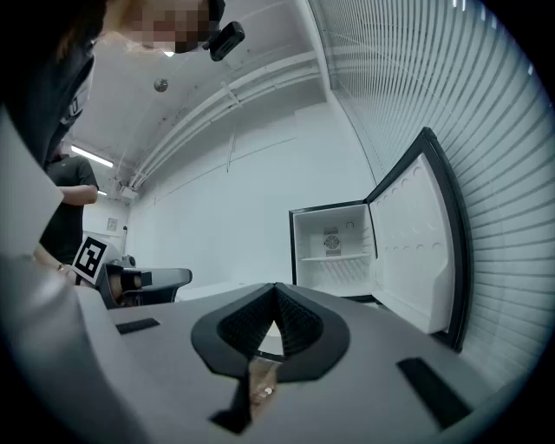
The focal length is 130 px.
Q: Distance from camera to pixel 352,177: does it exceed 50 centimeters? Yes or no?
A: yes
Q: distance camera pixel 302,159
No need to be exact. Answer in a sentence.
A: It's about 114 centimeters away.
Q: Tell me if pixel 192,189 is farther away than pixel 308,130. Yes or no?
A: yes
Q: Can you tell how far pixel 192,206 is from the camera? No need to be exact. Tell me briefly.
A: Close to 170 centimeters.
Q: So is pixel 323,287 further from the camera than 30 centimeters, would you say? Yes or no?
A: yes
